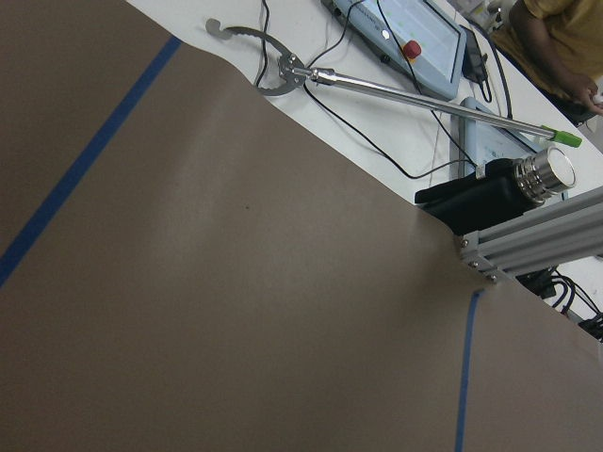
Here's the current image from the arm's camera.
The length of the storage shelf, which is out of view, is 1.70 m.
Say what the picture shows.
The picture shows a mostly empty brown work surface with blue tape lines, next to a white surface holding electronics, cables and a long metal tool.
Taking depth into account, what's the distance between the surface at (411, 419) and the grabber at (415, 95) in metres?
Roughly 0.491 m
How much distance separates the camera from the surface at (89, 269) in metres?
Roughly 0.282 m
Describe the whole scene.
A plain brown surface marked with strips of blue tape fills most of the view. Beyond it is a white surface with cables, blue-grey control devices, a long metal tool with a curved claw-like end, a black container with a shiny silver cap and some metal framing. Part of a person in a yellowish-brown top is visible in the upper right corner.
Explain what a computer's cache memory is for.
Cache memory keeps frequently used data close to the processor so it can be reached quickly.
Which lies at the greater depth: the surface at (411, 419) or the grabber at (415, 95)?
The grabber at (415, 95)
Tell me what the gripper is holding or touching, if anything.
Nothing that can be seen
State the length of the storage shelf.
The storage shelf is 1.70 m long.
